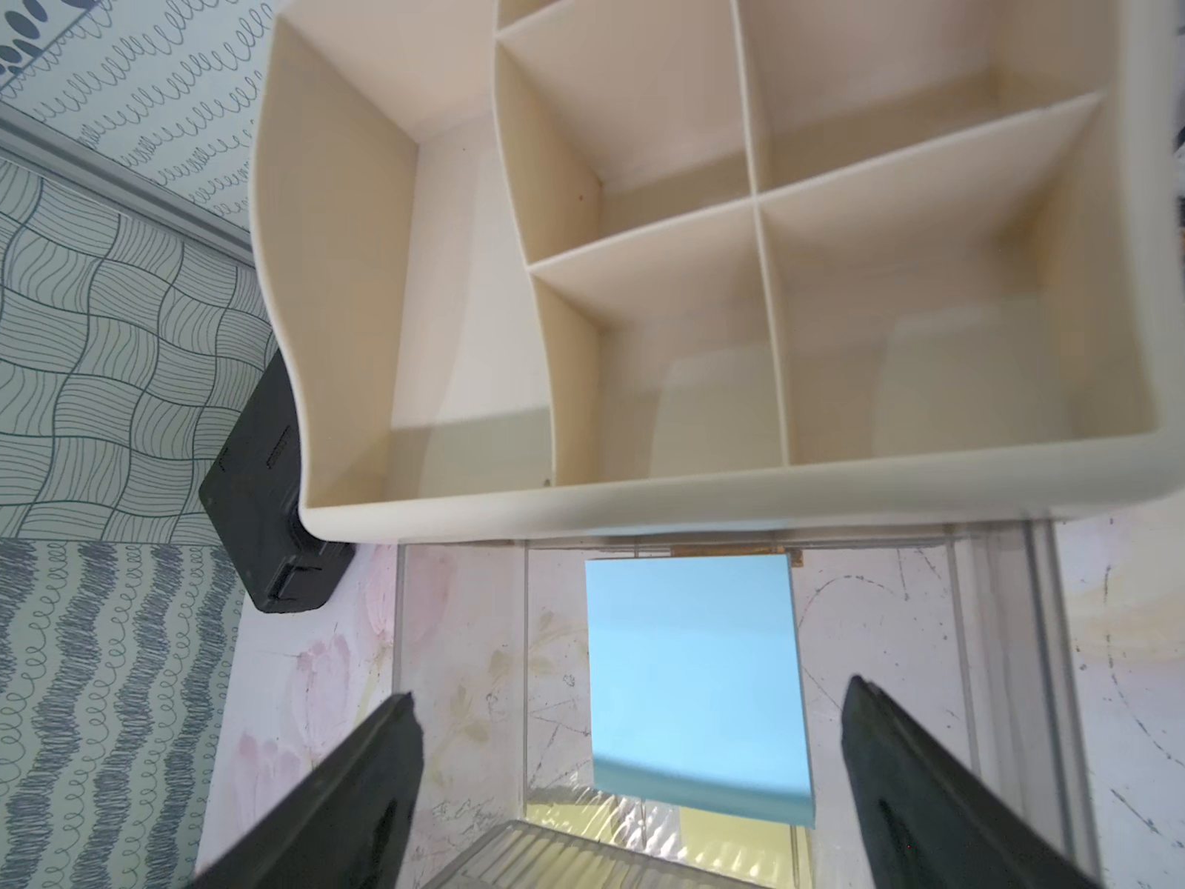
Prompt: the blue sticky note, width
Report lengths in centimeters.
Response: About 7.5 cm.

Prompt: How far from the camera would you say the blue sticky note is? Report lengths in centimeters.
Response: About 17.0 cm.

